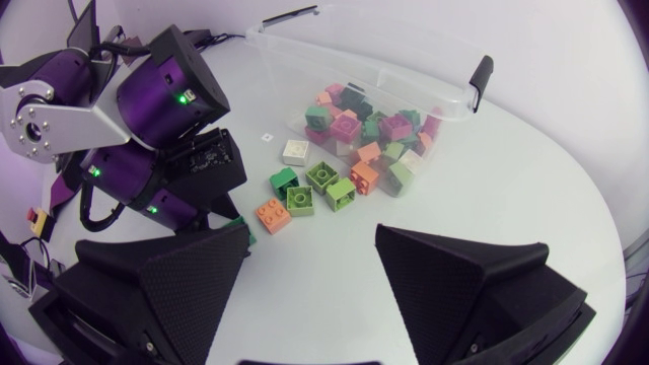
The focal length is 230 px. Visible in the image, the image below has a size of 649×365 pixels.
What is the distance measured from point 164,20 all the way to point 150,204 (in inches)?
56.40

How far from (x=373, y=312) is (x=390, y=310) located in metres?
0.019

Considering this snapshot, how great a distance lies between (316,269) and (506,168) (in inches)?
14.05

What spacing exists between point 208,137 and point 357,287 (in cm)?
21.1

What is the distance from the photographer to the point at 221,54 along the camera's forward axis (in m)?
0.665

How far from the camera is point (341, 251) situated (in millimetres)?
255

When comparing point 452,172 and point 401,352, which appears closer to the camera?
point 401,352

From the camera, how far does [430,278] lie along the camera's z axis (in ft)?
0.199

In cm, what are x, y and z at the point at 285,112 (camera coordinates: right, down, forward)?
(-4.8, -9.4, 35.8)

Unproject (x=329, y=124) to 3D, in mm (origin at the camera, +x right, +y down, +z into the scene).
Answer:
(17, -60, 290)

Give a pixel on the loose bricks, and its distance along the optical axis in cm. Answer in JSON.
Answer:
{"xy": [322, 185], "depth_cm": 28.7}

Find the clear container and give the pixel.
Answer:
(426, 51)

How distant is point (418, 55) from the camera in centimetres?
28.2

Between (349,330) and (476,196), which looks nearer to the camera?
(349,330)

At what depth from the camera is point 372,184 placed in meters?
0.284

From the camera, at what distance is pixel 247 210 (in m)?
0.298

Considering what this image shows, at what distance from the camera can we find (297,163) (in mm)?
331

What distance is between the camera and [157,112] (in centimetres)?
12.2

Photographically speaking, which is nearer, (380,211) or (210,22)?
(380,211)
